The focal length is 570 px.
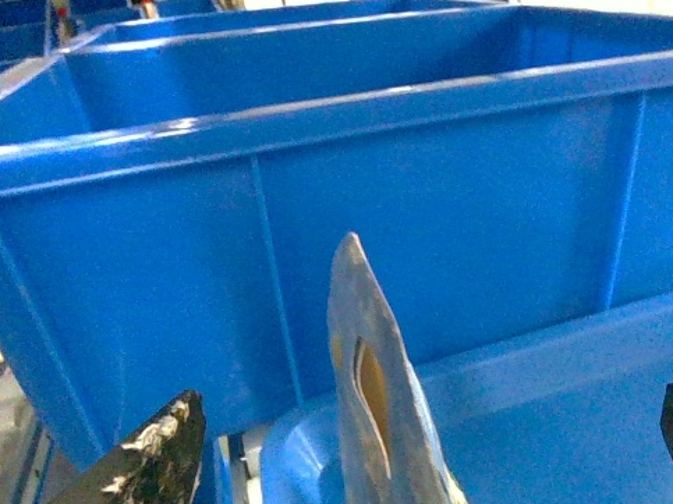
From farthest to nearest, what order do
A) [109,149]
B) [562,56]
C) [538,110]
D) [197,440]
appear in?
[562,56] > [538,110] > [109,149] > [197,440]

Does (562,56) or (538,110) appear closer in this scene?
(538,110)

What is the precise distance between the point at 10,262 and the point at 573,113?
0.254m

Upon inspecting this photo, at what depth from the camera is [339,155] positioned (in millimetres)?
244

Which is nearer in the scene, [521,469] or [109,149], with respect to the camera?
[109,149]

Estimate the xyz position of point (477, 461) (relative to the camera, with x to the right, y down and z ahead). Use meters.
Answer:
(0.073, 0.108, 0.279)

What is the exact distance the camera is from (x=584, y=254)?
0.308 meters

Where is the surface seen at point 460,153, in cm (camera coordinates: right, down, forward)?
(5.8, -4.6, 25.9)

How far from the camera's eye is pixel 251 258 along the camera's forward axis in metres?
0.257

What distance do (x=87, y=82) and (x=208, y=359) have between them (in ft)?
1.178

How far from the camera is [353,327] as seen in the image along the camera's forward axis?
167mm

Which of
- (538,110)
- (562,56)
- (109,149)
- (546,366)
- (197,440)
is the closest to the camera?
(197,440)

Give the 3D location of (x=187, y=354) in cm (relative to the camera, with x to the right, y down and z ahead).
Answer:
(-7.0, 4.9, 27.3)

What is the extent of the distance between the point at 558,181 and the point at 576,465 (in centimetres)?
14.5

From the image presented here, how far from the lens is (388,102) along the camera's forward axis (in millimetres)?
236

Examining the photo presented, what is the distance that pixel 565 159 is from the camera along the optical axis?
0.276 meters

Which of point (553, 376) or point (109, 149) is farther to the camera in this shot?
point (553, 376)

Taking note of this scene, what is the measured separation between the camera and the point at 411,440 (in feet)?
0.343

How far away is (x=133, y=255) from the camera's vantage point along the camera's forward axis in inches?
9.59

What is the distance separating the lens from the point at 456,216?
0.275m

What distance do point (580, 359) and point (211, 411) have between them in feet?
0.685

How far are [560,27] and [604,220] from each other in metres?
0.316

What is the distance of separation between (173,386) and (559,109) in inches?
9.04
